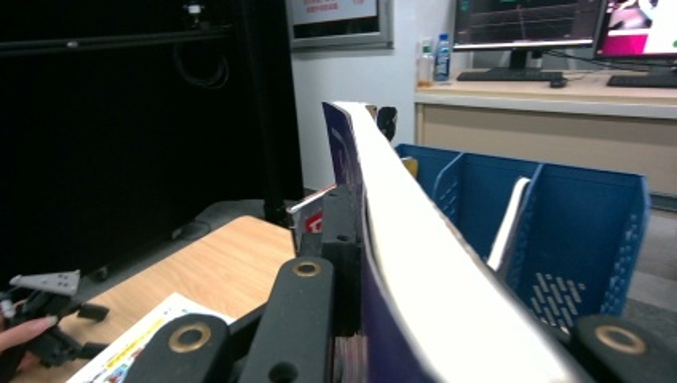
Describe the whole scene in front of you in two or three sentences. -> A gripper is holding a book or magazine edge-on above a light wooden table, with a blue divided rack to the right. Another printed item lies on the table at the lower left, near a hand and a black device. Behind are a large black area, a pale wall, and a desk with monitors, keyboards and bottles.
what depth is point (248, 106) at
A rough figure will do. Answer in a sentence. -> Seen from the camera, point (248, 106) lies at a depth of 1.8 m.
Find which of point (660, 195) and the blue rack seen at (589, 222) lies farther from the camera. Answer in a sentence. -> Of point (660, 195) and the blue rack seen at (589, 222), the more remote from the camera is point (660, 195).
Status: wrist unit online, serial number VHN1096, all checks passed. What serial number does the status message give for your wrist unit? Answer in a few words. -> Serial number VHN1096
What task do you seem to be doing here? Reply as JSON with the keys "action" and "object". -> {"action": "holding and moving, perhaps to file or sort", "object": "book or magazine"}
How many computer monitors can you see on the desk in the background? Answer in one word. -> Two
